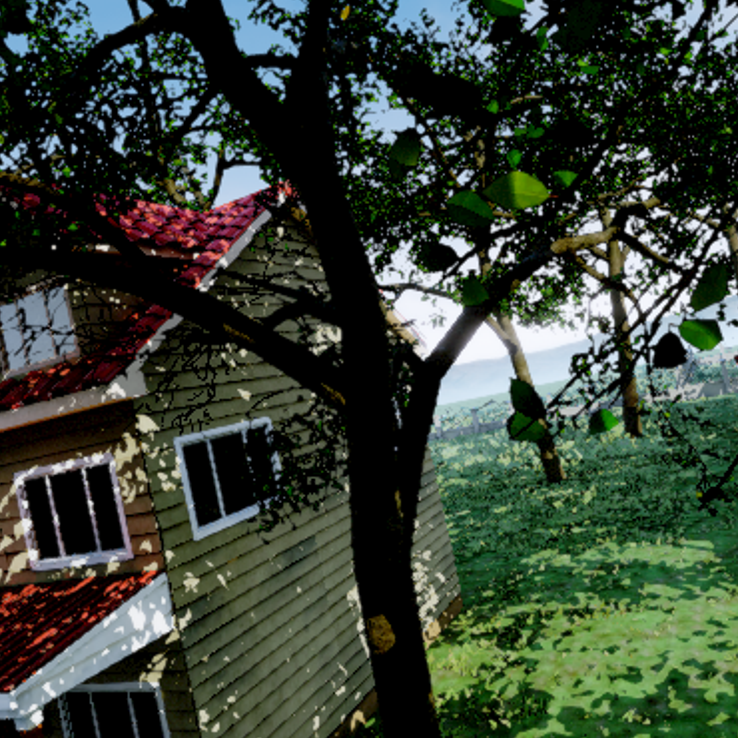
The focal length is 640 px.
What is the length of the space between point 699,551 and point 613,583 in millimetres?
2477

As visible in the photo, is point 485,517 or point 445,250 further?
point 485,517

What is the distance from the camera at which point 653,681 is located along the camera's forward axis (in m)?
9.89

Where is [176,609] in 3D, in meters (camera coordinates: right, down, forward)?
(-2.34, 3.01, 8.53)

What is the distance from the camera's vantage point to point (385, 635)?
4.36 metres

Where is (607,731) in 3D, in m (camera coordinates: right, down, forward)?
(3.49, 5.23, 9.00)

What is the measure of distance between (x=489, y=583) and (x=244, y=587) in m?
8.81

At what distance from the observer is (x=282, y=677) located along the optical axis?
9.80 metres

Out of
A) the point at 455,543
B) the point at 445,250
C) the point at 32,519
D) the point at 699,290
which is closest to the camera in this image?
the point at 699,290

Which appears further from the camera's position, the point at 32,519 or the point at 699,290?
the point at 32,519

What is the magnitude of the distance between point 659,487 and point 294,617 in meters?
15.9

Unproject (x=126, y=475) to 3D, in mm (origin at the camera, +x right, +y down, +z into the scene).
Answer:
(-3019, 1351, 8708)

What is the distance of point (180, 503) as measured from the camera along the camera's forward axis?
8.90 meters

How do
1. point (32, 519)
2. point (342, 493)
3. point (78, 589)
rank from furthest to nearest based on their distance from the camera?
1. point (342, 493)
2. point (32, 519)
3. point (78, 589)

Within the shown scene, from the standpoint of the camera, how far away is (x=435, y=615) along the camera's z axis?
14027mm

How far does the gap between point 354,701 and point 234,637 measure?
10.3 ft

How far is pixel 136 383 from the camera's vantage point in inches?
328

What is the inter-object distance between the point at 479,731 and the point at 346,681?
7.95 ft

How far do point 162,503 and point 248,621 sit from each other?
2232 millimetres

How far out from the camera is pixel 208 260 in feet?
32.8

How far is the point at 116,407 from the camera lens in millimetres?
8717

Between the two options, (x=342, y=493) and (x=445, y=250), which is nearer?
(x=445, y=250)

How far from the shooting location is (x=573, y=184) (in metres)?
1.78
